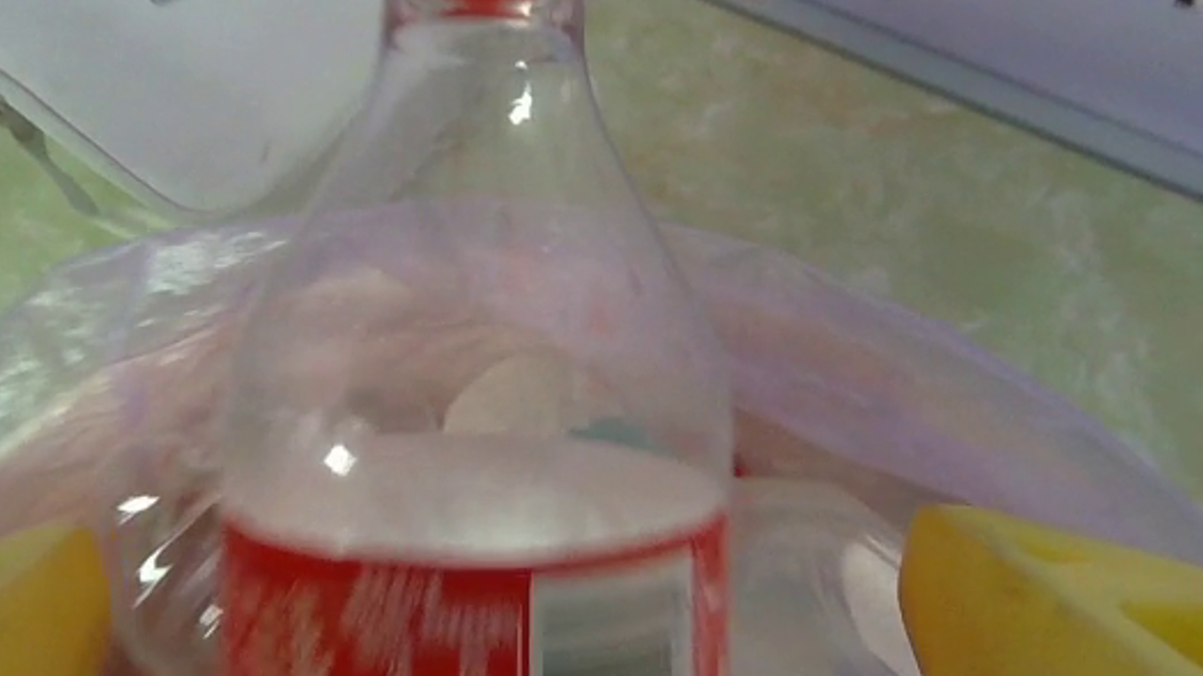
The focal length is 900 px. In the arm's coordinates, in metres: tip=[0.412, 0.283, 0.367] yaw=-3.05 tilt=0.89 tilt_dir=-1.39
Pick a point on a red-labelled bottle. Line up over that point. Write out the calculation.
Red-labelled bottle: pixel (481, 440)
Where the gripper would land: (501, 561)
Error right in the picture ≈ -0.001 m
Error up in the picture ≈ 0.011 m
Picture right, in the arm's axes = (cos(yaw), sin(yaw)) = (cos(-3.05), sin(-3.05)) = (-0.996, -0.091)
Picture up, in the arm's axes = (-sin(yaw), cos(yaw)) = (0.091, -0.996)
Move = error right × picture right + error up × picture up = -0.001 × (-0.996, -0.091) + 0.011 × (0.091, -0.996) = (0.002, -0.011) m
Target = tip + move = (0.412, 0.283) + (0.002, -0.011) = (0.414, 0.272) m
Length of the move = √(0.002² + (-0.011)²) = 0.011 m
Lined up before moving (within 0.02 m)? 0.011 < 0.02, so yes
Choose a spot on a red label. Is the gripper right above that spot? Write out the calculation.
Red label: pixel (364, 658)
Where the gripper would land: (501, 561)
Error right in the picture ≈ -0.012 m
Error up in the picture ≈ -0.009 m
Picture right, in the arm's axes = (cos(yaw), sin(yaw)) = (cos(-3.05), sin(-3.05)) = (-0.996, -0.091)
Picture up, in the arm's axes = (-sin(yaw), cos(yaw)) = (0.091, -0.996)
Move = error right × picture right + error up × picture up = -0.012 × (-0.996, -0.091) + (-0.009) × (0.091, -0.996) = (0.011, 0.010) m
Target = tip + move = (0.412, 0.283) + (0.011, 0.010) = (0.423, 0.293) m
Length of the move = √(0.011² + 0.010²) = 0.015 m
Lined up (within 0.02 m)? 0.015 < 0.02, so yes
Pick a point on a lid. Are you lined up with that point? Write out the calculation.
Lid: pixel (169, 8)
Where the gripper would land: (501, 561)
Error right in the picture ≈ -0.191 m
Error up in the picture ≈ 0.290 m
Picture right, in the arm's axes = (cos(yaw), sin(yaw)) = (cos(-3.05), sin(-3.05)) = (-0.996, -0.091)
Picture up, in the arm's axes = (-sin(yaw), cos(yaw)) = (0.091, -0.996)
Move = error right × picture right + error up × picture up = -0.191 × (-0.996, -0.091) + 0.290 × (0.091, -0.996) = (0.217, -0.271) m
Target = tip + move = (0.412, 0.283) + (0.217, -0.271) = (0.629, 0.012) m
Length of the move = √(0.217² + (-0.271)²) = 0.347 m
Lined up (within 0.02 m)? 0.347 ≥ 0.02, so no
